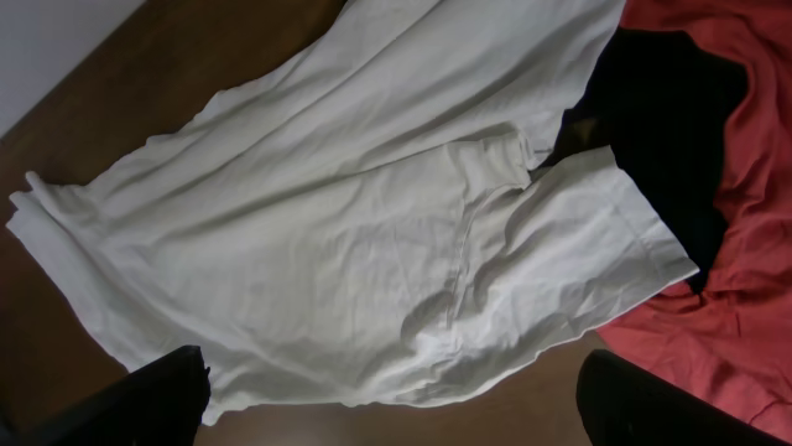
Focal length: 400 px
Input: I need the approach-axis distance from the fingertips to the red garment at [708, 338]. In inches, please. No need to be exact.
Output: Around 7 in to go.
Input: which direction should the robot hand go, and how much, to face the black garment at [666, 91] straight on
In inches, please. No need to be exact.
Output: Slide 8 in right and 1 in up.
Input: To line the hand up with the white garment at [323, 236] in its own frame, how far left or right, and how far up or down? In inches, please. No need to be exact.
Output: Move the gripper 3 in left and 4 in down.
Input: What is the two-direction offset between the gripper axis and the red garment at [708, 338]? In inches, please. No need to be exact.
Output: In the tool frame, pointing the fingers straight at the red garment at [708, 338] calls for a shift of 10 in right and 5 in down.
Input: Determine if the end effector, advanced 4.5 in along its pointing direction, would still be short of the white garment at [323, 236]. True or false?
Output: True.
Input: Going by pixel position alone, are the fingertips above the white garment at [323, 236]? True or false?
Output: False.
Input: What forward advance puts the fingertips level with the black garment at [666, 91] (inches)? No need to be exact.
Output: 9 in from the fingertips.
